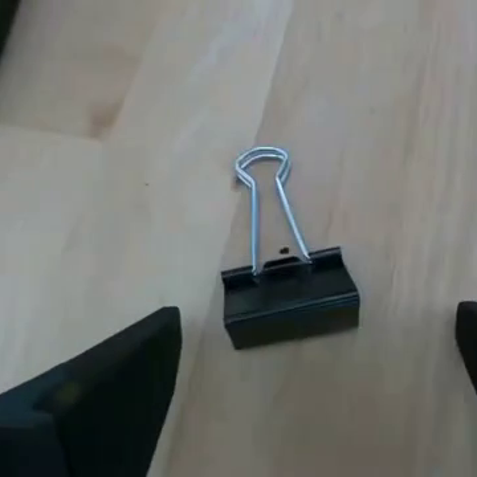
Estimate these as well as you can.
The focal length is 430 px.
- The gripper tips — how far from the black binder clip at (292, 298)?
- 0.8 cm away.
